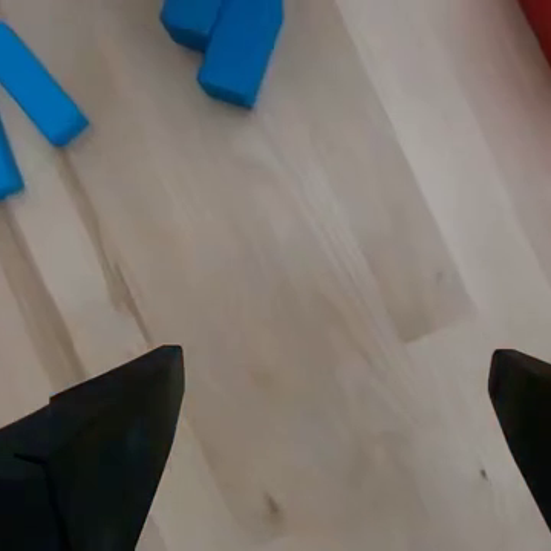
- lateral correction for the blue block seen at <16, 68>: 17.8 cm left
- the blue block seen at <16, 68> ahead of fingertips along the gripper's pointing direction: 22.1 cm
